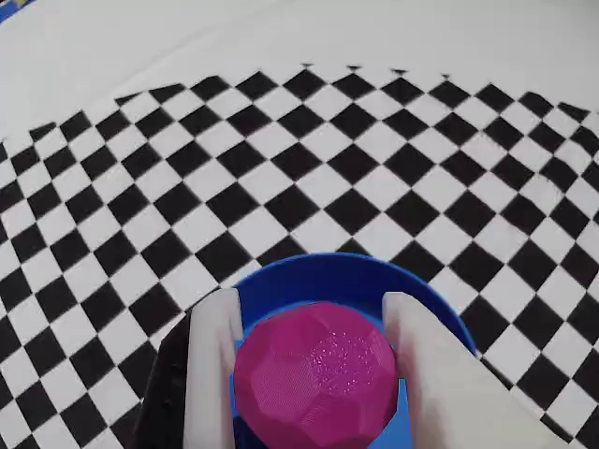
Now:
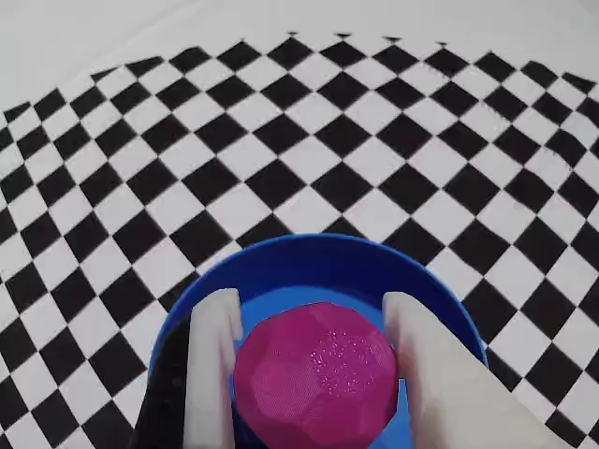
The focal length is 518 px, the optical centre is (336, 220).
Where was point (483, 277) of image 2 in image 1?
[479, 293]
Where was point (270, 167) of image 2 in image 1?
[286, 192]
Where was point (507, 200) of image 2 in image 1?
[502, 224]
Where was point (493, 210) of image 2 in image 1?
[489, 233]
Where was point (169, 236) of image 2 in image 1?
[195, 254]
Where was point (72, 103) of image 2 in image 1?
[97, 125]
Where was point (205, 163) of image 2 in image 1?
[227, 187]
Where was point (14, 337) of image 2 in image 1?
[43, 344]
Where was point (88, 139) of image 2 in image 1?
[114, 161]
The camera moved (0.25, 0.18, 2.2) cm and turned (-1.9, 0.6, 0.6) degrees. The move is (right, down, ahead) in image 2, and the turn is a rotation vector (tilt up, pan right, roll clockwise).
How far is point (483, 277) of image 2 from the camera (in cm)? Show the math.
Same point in image 1: (479, 293)
Lens distortion: too large to triangulate
Depth ≈ 19.6 cm
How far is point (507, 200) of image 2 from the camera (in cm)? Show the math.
Same point in image 1: (502, 224)
Lens distortion: too large to triangulate
Depth ≈ 21.5 cm
